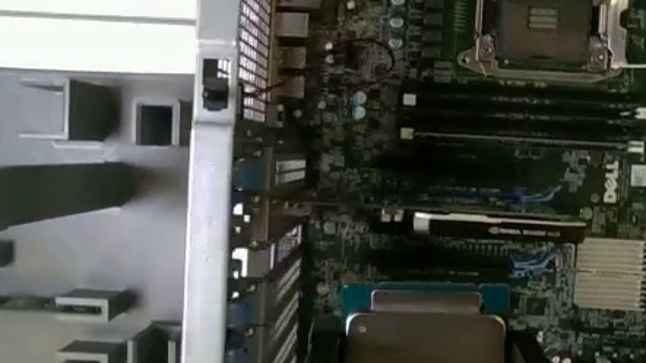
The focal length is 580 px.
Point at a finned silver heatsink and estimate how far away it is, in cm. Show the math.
Position in the image: (610, 274)
Edges: (610, 310), (614, 239)
Apparent span = √((614 − 610)² + (310 − 239)²) = 71 px
True span ≈ 4.5 cm
Distance from the camera = focal length × true span ÷ apparent span = 580 × 4.5 ÷ 71 = 36.8 cm
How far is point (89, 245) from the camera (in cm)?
39.5
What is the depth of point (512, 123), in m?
0.364
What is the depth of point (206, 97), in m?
0.220
